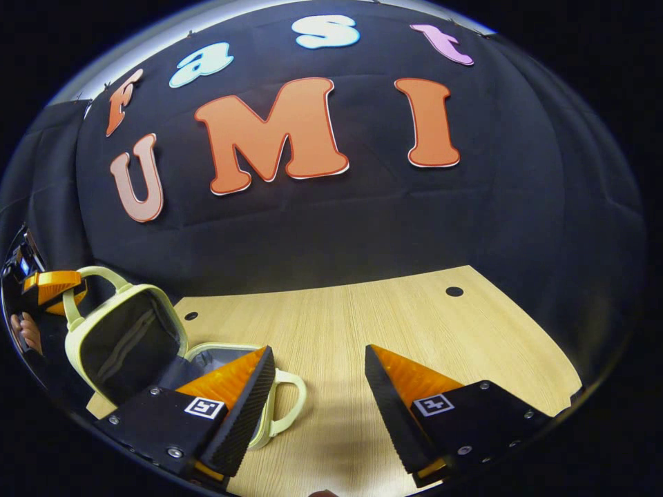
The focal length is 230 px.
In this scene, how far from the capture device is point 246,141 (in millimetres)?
481

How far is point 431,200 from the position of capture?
55.4 cm

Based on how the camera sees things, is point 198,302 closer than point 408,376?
No

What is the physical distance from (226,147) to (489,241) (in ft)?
2.705

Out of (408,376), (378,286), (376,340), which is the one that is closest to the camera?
(408,376)

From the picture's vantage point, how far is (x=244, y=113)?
0.446m

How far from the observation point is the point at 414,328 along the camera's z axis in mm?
473

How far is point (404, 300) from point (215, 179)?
62.8 cm

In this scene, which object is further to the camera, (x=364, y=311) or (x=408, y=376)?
(x=364, y=311)

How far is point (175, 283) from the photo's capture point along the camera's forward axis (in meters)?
0.691

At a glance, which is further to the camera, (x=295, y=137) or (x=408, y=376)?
(x=295, y=137)

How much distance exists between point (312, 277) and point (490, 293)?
550 millimetres

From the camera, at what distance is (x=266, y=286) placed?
2.281ft

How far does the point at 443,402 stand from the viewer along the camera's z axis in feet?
0.205

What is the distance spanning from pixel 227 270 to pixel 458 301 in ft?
2.275

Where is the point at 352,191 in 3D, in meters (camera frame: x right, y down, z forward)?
(0.054, -0.161, 0.548)

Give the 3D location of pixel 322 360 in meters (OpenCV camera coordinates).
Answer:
(-0.013, 0.257, 0.410)

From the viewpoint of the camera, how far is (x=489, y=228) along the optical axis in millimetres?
589

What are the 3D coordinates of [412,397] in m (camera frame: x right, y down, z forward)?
(0.039, 0.074, 0.077)

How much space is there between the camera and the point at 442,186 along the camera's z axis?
533 millimetres

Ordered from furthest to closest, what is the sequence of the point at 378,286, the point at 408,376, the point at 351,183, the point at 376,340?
the point at 378,286 > the point at 351,183 > the point at 376,340 > the point at 408,376

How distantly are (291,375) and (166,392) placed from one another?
34.7cm

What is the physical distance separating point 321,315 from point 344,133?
518 mm
